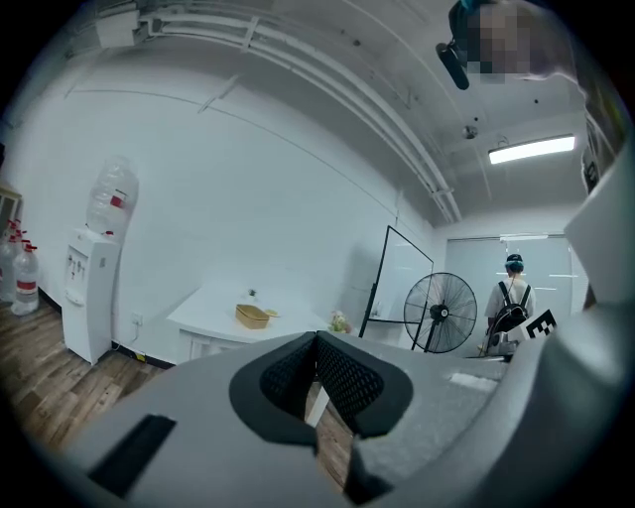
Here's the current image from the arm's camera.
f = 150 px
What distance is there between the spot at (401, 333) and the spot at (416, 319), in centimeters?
95.5 cm
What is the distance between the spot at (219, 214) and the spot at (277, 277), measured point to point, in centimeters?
65.4 cm
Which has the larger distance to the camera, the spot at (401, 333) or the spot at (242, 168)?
the spot at (401, 333)
